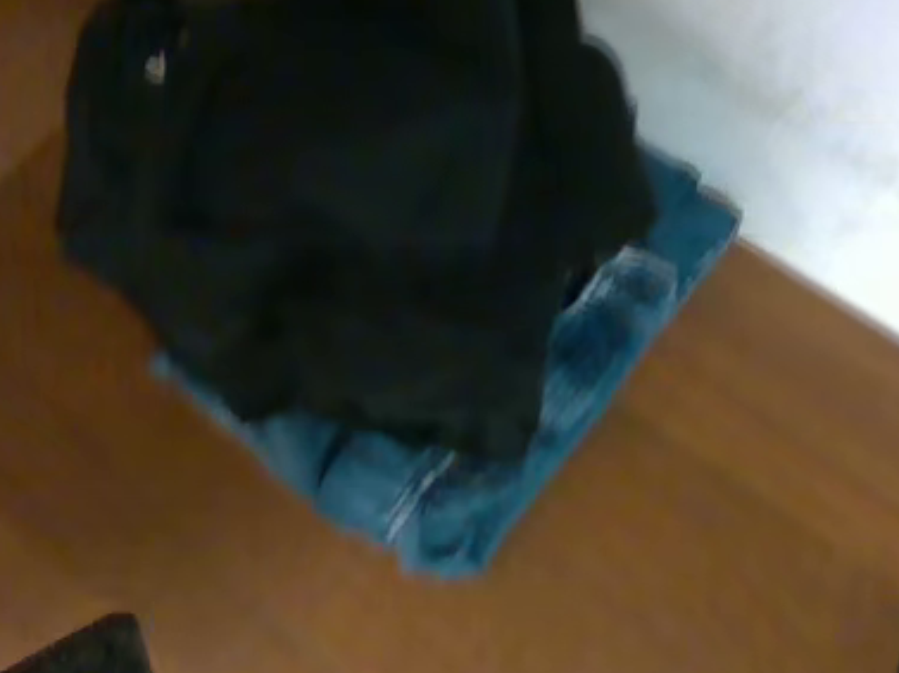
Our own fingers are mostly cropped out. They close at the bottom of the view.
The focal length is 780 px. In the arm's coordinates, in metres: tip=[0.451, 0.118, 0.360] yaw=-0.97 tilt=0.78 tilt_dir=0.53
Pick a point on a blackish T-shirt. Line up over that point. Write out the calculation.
Blackish T-shirt: pixel (353, 186)
Where the gripper would land: (484, 635)
Error right in the image ≈ -0.055 m
Error up in the image ≈ 0.155 m
Image right, in the arm's axes = (cos(yaw), sin(yaw)) = (cos(-0.97), sin(-0.97)) = (0.565, -0.825)
Image up, in the arm's axes = (-sin(yaw), cos(yaw)) = (0.825, 0.565)
Move = error right × image right + error up × image up = -0.055 × (0.565, -0.825) + 0.155 × (0.825, 0.565) = (0.097, 0.133) m
New position = tip + move = (0.451, 0.118) + (0.097, 0.133) = (0.548, 0.251) m
Distance to move = √(0.097² + 0.133²) = 0.165 m
Lined up before moving (within 0.02 m)? 0.165 ≥ 0.02, so no
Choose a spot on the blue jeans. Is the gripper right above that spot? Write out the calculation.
Blue jeans: pixel (576, 391)
Where the gripper would land: (484, 635)
Error right in the image ≈ 0.048 m
Error up in the image ≈ 0.134 m
Image right, in the arm's axes = (cos(yaw), sin(yaw)) = (cos(-0.97), sin(-0.97)) = (0.565, -0.825)
Image up, in the arm's axes = (-sin(yaw), cos(yaw)) = (0.825, 0.565)
Move = error right × image right + error up × image up = 0.048 × (0.565, -0.825) + 0.134 × (0.825, 0.565) = (0.138, 0.036) m
New position = tip + move = (0.451, 0.118) + (0.138, 0.036) = (0.589, 0.154) m
Distance to move = √(0.138² + 0.036²) = 0.143 m
Lined up (within 0.02 m)? 0.143 ≥ 0.02, so no
